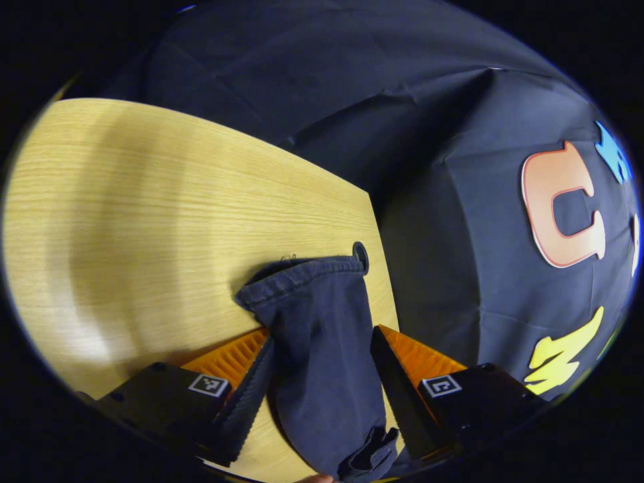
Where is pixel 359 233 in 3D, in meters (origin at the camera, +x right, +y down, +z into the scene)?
(0.059, -0.015, 0.334)

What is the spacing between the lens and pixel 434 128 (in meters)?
0.333

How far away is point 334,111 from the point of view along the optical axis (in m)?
0.355

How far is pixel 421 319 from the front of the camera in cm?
38.1

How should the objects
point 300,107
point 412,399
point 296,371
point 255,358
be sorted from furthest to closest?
point 300,107, point 296,371, point 255,358, point 412,399

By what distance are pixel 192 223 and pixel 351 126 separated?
428 millimetres

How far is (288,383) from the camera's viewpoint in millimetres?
117

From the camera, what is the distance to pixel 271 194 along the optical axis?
181 millimetres

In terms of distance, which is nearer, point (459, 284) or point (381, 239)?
point (459, 284)

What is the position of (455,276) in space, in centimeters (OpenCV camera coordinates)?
(25.1, 7.2, 34.3)

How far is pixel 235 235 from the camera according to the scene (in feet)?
0.459

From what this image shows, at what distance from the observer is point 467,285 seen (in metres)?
0.329

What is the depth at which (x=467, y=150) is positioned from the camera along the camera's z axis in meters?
0.307

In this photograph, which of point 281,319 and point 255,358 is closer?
point 255,358

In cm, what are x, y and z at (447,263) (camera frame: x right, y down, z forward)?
(23.4, 4.7, 35.2)

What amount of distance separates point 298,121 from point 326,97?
84 mm

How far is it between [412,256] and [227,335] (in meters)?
0.366

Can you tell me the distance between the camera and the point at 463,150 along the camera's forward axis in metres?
0.313

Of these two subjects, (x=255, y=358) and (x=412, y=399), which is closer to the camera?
(x=412, y=399)

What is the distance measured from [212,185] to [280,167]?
0.090 m

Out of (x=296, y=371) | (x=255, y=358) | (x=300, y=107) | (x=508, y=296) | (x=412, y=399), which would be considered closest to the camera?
(x=412, y=399)

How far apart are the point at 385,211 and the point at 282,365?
37.4 cm

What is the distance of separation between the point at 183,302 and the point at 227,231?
6.1 cm
